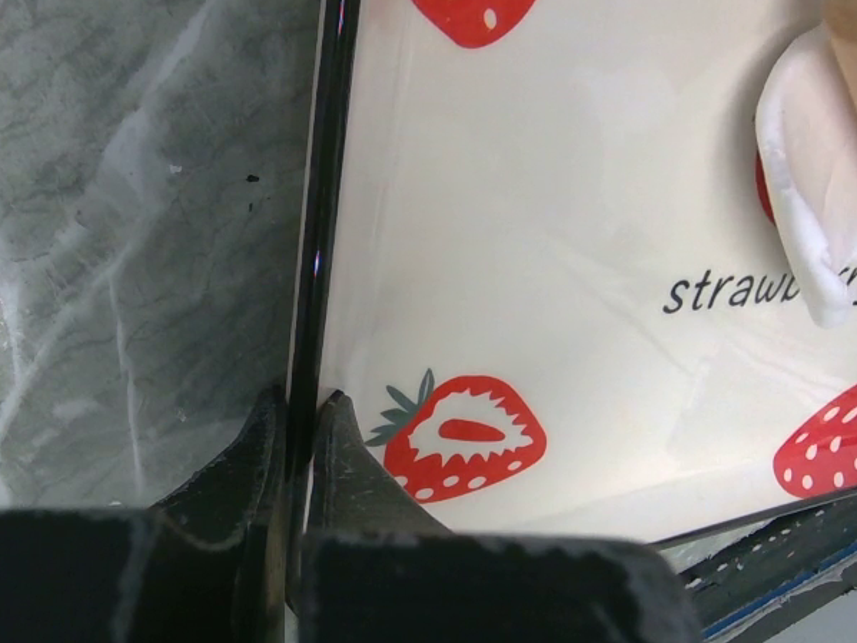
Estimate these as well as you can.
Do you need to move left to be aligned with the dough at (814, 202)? No.
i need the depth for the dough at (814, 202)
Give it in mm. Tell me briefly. From the lens, the dough at (814, 202) is about 175 mm away.
